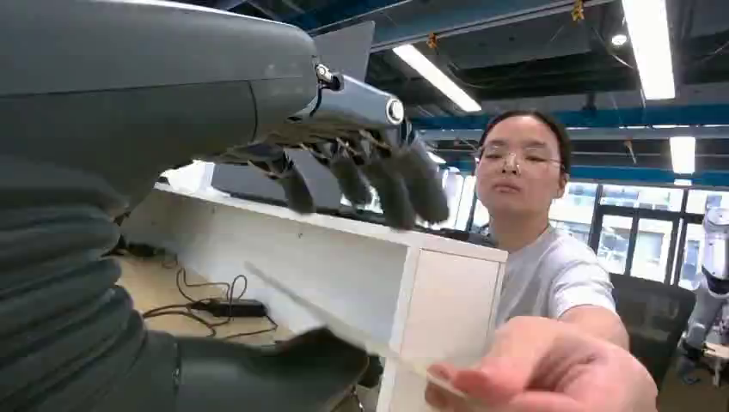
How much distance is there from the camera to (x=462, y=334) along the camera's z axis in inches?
17.28

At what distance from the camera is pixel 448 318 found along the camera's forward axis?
0.420 metres

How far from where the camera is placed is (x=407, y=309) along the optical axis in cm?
37.6

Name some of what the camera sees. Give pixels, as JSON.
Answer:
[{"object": "card", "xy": [345, 330]}]
